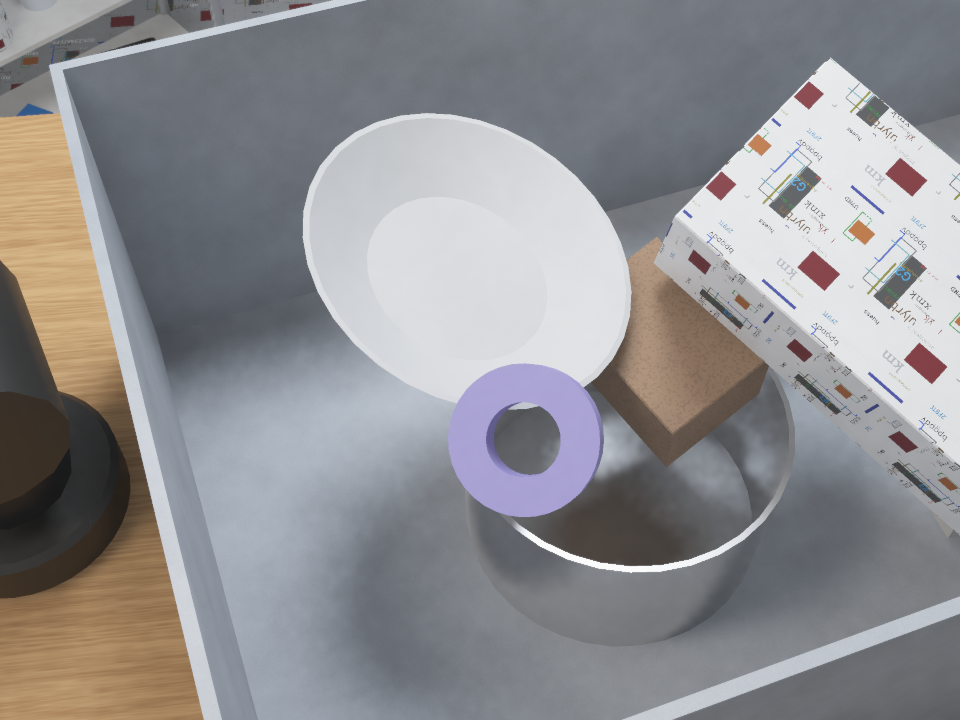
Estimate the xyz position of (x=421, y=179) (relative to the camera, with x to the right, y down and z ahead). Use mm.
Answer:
(-29, -91, 621)

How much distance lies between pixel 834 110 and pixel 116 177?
373 mm

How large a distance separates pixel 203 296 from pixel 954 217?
17.36 inches

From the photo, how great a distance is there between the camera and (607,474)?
0.72 metres

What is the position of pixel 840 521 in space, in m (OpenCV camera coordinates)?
(0.205, 0.092, 0.703)

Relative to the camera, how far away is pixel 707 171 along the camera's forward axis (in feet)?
2.77

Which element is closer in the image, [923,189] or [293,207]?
[923,189]

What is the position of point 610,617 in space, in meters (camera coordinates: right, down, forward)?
(0.066, 0.131, 0.628)

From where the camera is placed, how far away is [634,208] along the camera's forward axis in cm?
84.2

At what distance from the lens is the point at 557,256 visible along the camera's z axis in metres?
0.63

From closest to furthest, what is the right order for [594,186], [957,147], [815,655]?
[815,655]
[594,186]
[957,147]

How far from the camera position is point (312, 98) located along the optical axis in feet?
2.20

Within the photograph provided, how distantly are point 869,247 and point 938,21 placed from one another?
34.1cm

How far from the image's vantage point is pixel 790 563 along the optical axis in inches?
27.07

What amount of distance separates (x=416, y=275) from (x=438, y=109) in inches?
6.06

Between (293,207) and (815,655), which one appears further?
(293,207)

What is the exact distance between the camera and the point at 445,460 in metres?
0.73

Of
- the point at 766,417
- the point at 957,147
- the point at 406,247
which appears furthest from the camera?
the point at 957,147

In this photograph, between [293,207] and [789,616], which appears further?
[293,207]

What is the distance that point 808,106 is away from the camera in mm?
555

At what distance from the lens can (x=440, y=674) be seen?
0.65 m

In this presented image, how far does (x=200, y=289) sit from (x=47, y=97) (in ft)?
4.55

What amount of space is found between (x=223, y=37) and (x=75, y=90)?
0.255ft
